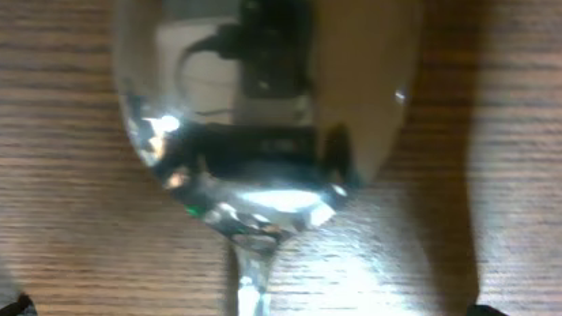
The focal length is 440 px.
Q1. Estimate how far from the lens point column 237, row 102 is. No need to be exact. Don't use digits.
A1. Six centimetres.

Q2. Give the 3D distance separating point column 451, row 90 and point column 237, row 102. No need to be exact. Don't use digits.
A2. Four centimetres.

Q3. Kindly provide the distance between point column 210, row 315 and point column 457, row 147. No need to be exact. Don't use digits.
A3. Six centimetres.

